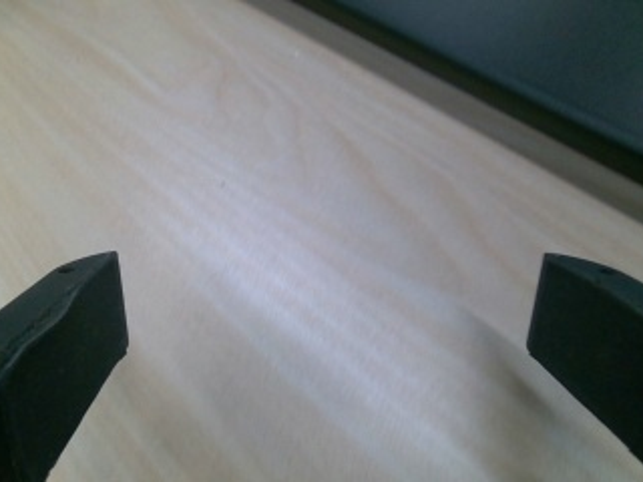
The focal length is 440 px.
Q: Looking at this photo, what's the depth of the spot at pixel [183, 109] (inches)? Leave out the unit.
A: 7.3
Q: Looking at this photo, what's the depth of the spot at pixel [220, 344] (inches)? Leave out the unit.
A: 5.2
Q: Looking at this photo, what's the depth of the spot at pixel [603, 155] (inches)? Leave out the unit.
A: 7.0
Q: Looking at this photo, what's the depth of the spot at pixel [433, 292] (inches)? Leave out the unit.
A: 5.6
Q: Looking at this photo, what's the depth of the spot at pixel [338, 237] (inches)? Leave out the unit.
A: 6.0
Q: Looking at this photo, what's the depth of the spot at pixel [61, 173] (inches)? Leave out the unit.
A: 6.5
